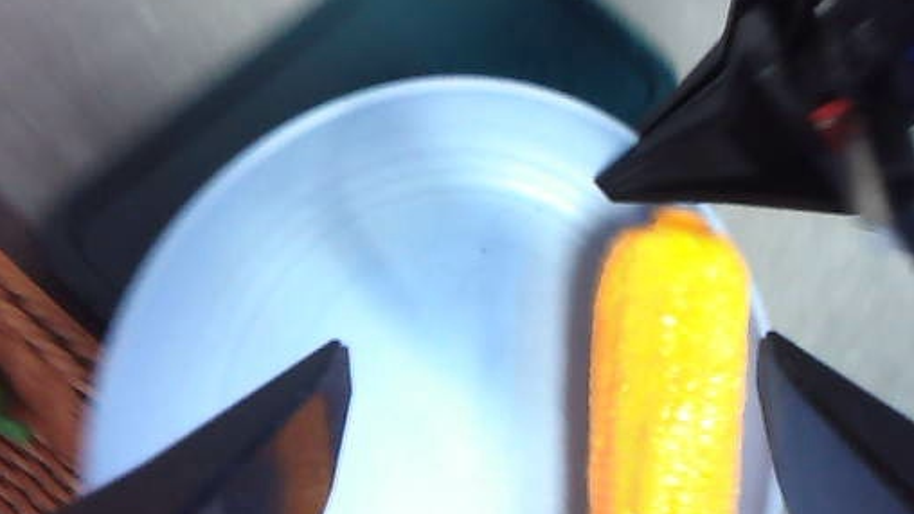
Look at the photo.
### Please check if the fingers are aligned to the plate at pixel (421, 223) within 3 centimeters.
No.

### gripper to the corn at pixel (673, 301): go left or go right?
From what I can see, right.

### Along the approach axis only, how far from the fingertips to the corn at pixel (673, 301)?
11.4 centimeters.

